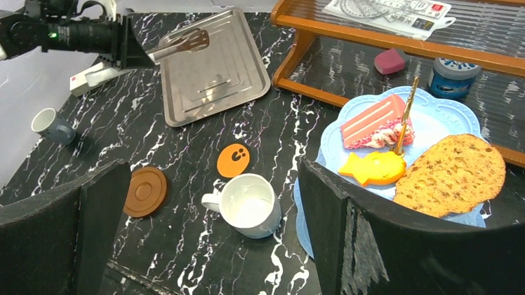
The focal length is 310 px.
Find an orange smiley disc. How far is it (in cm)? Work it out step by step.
Position in the image: (234, 156)
Edges: (223, 177), (243, 144)
Span in the image = sqrt((243 - 223)^2 + (177 - 144)^2) = 39 px
Actual span ≈ 7.7 cm
Depth = focal length * actual span / span in the image = 310 * 7.7 / 39 = 61.2 cm
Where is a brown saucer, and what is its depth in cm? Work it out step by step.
Position in the image: (147, 190)
Edges: (141, 216), (153, 167)
Span in the image = sqrt((153 - 141)^2 + (216 - 167)^2) = 50 px
Actual span ≈ 10.3 cm
Depth = focal length * actual span / span in the image = 310 * 10.3 / 50 = 63.9 cm
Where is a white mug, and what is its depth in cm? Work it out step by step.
Position in the image: (246, 203)
Edges: (230, 224), (264, 179)
Span in the image = sqrt((264 - 230)^2 + (224 - 179)^2) = 56 px
Actual span ≈ 8.8 cm
Depth = focal length * actual span / span in the image = 310 * 8.8 / 56 = 48.7 cm
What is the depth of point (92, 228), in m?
0.108
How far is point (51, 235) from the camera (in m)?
0.083
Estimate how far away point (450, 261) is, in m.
0.051
